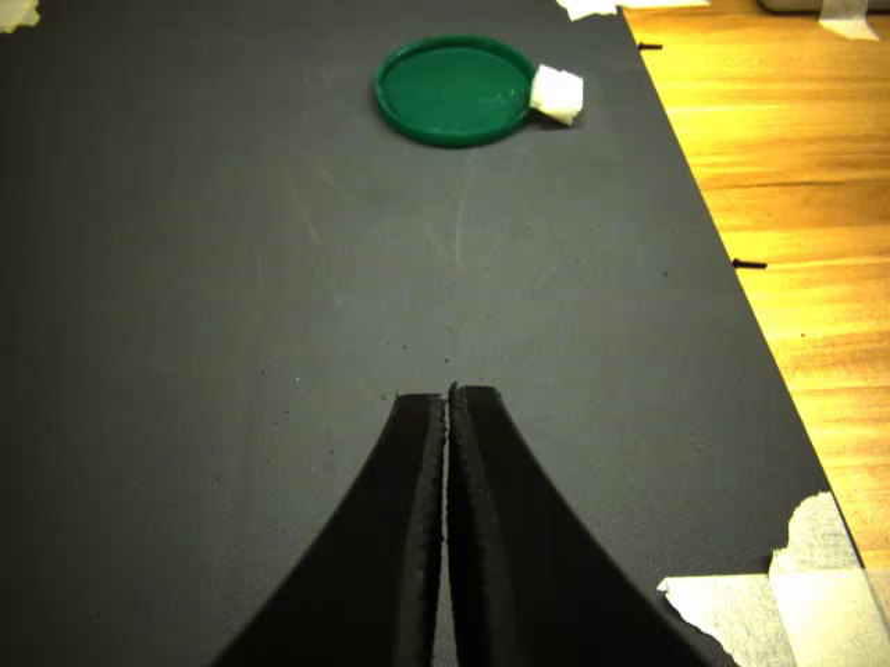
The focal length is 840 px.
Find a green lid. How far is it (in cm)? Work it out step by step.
Location: (452, 89)
Edges: (377, 91), (529, 91)
Apparent size = 529 - 377 = 152 px
Real size: about 7.0 cm
Depth = focal length * real size / apparent size = 840 * 7.0 / 152 = 38.7 cm
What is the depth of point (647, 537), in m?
0.255
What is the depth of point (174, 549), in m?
0.252
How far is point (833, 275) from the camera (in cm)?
32.1
